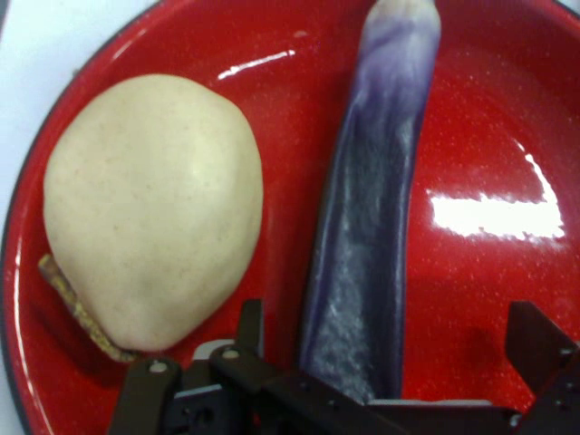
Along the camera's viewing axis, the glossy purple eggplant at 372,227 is 18.4 cm out.
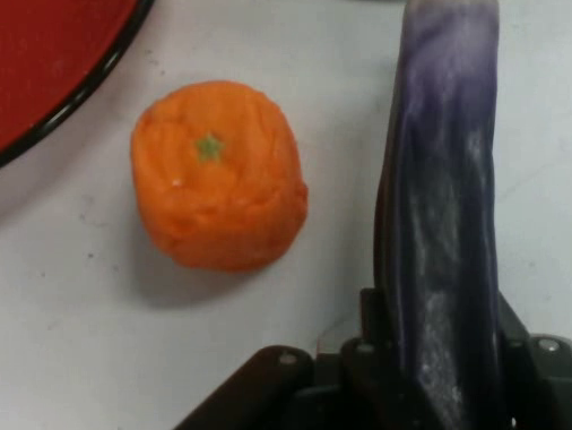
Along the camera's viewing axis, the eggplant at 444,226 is 16.2 cm out.
